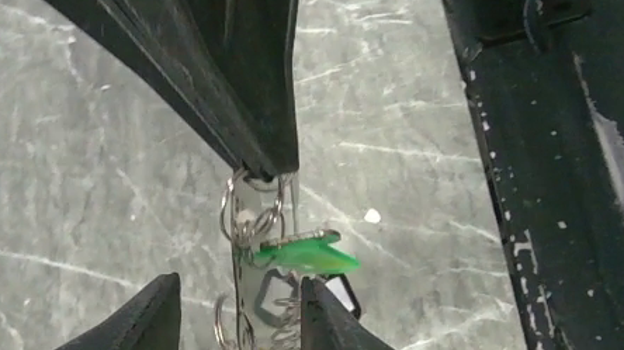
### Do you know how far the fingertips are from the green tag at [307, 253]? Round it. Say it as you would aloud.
Two centimetres.

